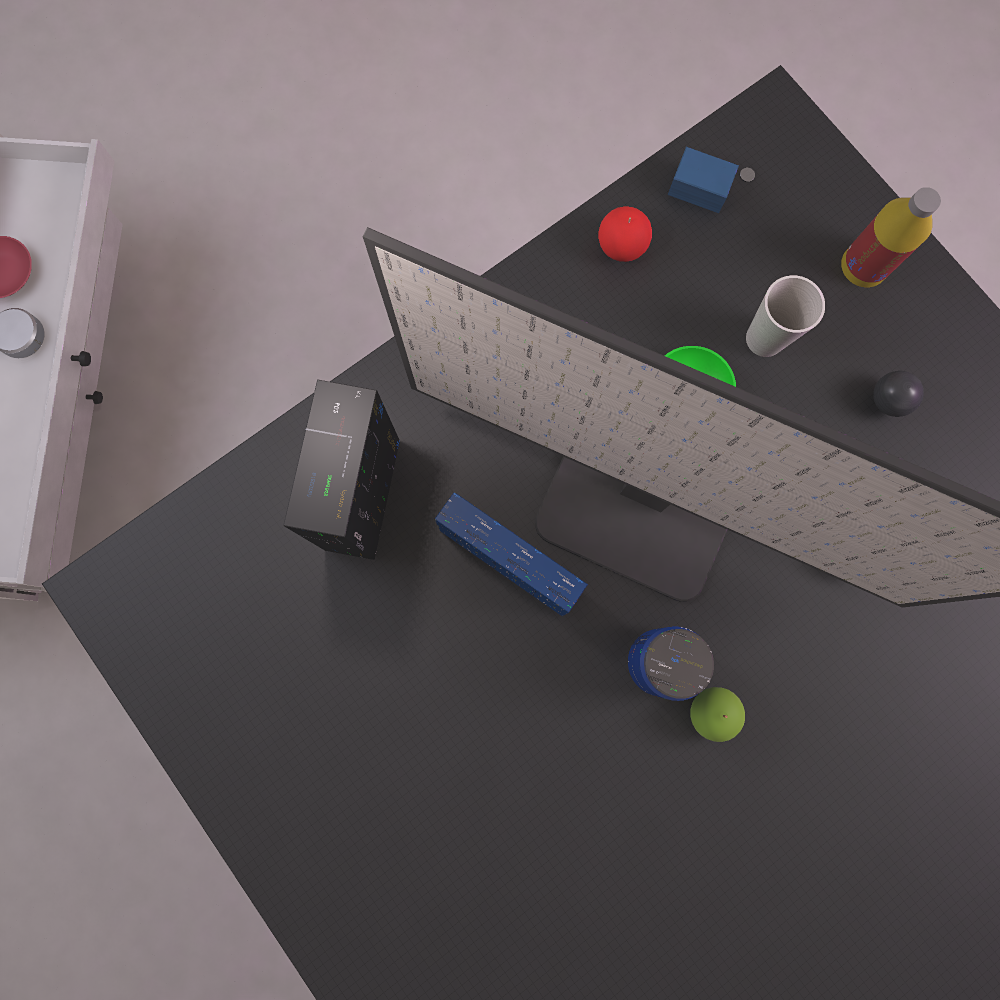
which is nearer, the block at 703,180 or the jar at 671,663 Answer: The jar
Wider than 3 cm? I mean the block at 703,180. Write 1 for yes and 0 for no. Answer: 1
How broad is the bottle at 890,238? Answer: Approximately 5.9 cm
Across, is the box at 509,555 bigger than 7 cm? Write 1 for yes and 0 for no. Answer: 0
